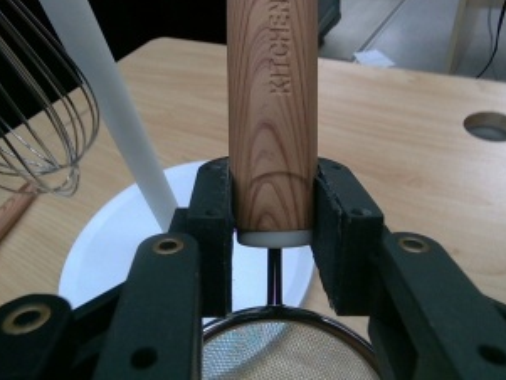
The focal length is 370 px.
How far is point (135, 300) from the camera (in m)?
0.057
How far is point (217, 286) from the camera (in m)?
0.079
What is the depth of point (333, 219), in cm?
8.1
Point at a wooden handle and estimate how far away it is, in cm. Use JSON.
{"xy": [273, 103], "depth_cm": 9.3}
